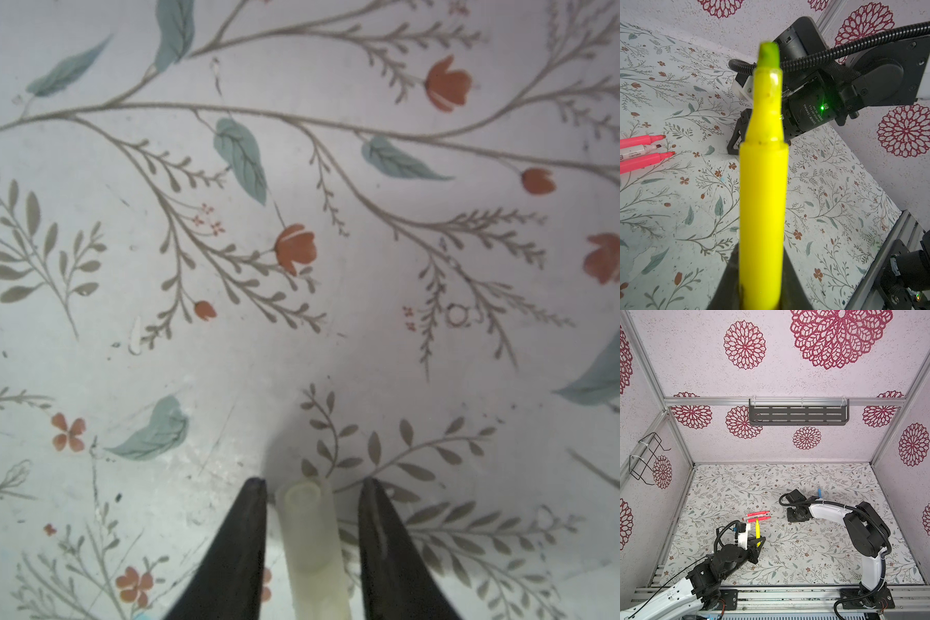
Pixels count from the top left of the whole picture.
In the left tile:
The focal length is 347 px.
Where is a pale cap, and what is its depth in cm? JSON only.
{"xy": [312, 535], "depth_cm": 9.6}
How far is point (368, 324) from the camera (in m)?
0.093
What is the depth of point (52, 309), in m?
0.104
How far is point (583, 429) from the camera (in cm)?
8.9
